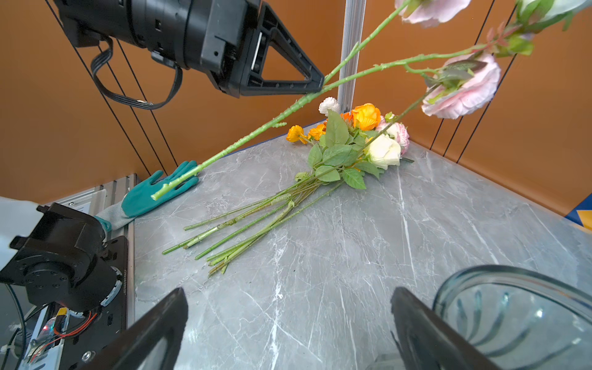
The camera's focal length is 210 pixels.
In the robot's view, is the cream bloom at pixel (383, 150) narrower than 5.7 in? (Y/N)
Y
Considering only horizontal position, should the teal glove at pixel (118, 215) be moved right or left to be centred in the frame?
right
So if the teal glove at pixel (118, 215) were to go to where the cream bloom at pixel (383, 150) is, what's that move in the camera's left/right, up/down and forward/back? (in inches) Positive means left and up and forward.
[-22, +5, -1]
